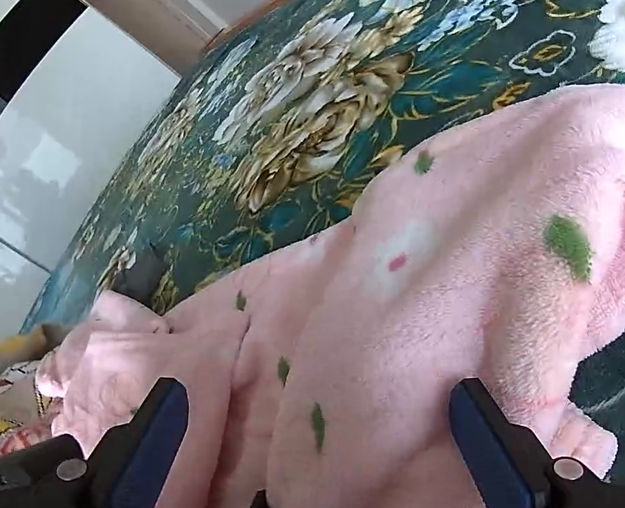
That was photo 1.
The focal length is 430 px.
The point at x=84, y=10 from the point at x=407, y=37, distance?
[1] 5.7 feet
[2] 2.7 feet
[1] 5.7 feet
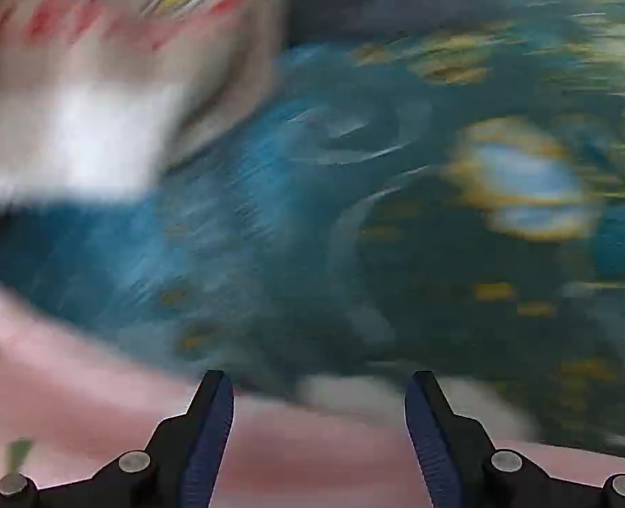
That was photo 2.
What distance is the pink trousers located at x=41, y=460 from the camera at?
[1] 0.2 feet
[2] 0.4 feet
[2] 0.4 feet
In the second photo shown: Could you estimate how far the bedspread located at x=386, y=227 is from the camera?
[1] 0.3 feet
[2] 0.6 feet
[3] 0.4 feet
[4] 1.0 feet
[2] 0.6 feet
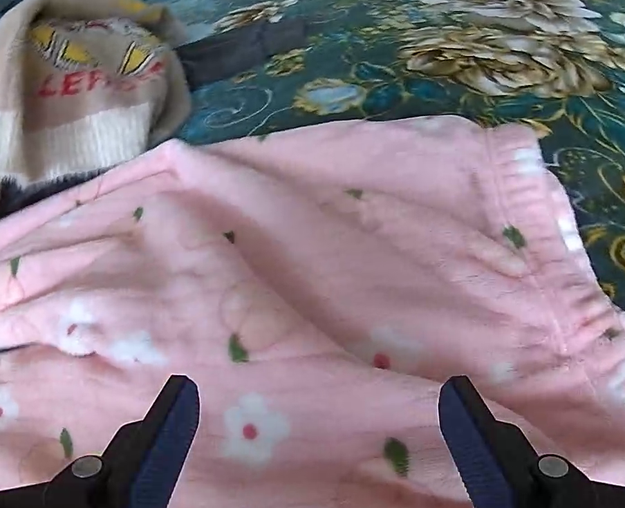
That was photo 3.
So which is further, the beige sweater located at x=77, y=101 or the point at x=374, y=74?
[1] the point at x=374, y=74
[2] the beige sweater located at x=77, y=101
[1] the point at x=374, y=74
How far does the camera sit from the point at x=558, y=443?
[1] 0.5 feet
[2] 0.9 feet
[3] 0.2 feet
[1] 0.5 feet
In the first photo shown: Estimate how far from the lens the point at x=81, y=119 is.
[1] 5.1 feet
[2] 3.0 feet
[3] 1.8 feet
[1] 5.1 feet
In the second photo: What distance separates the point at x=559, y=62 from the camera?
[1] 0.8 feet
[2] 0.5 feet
[1] 0.8 feet
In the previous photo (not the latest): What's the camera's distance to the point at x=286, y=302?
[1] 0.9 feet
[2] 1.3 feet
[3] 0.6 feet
[3] 0.6 feet
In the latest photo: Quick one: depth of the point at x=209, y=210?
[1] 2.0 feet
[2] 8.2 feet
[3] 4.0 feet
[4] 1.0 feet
[4] 1.0 feet
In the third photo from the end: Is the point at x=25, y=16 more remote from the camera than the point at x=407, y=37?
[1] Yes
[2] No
[1] Yes
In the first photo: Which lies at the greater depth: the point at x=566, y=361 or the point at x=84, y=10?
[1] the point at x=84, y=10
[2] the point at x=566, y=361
[1] the point at x=84, y=10
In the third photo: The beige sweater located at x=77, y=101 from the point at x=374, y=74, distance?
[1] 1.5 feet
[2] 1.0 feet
[2] 1.0 feet
